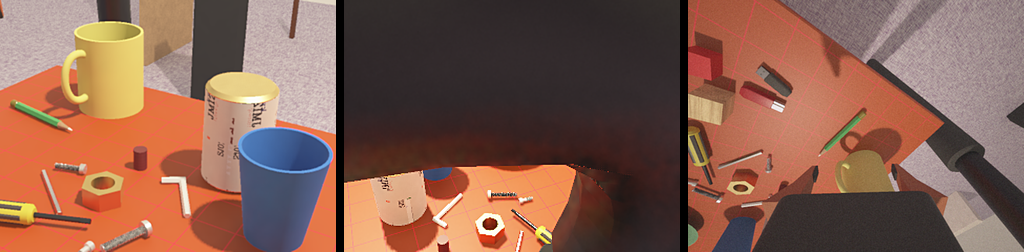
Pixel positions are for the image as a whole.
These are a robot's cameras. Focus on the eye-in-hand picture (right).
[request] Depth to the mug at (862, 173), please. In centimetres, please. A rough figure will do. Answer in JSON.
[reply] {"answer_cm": 27}
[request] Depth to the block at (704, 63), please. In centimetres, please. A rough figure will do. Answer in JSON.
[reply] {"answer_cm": 16}
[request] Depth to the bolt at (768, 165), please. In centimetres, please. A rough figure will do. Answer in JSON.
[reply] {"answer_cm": 28}
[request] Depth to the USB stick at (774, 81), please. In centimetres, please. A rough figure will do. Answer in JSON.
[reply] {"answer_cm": 20}
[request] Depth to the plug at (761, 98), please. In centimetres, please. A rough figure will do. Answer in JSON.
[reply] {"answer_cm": 21}
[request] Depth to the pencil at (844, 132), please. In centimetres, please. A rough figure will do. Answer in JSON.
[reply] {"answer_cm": 26}
